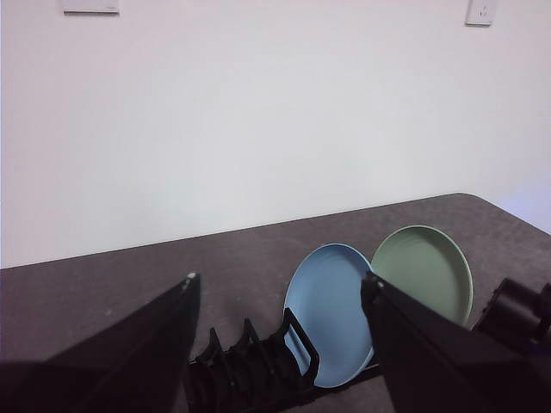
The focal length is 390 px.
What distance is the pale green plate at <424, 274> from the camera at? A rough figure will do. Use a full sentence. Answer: From the look of it, the pale green plate at <424, 274> is 64 cm from the camera.
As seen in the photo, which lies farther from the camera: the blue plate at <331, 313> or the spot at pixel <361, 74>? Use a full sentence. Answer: Looking at the blue plate at <331, 313> and the spot at pixel <361, 74>, the one further back is the spot at pixel <361, 74>.
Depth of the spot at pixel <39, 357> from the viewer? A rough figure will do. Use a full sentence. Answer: The spot at pixel <39, 357> has a depth from the camera of 59 cm.
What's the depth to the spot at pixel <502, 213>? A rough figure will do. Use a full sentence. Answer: From the look of it, the spot at pixel <502, 213> is 109 cm from the camera.
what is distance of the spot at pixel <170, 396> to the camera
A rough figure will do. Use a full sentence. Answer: The depth at the spot at pixel <170, 396> is 11 cm.
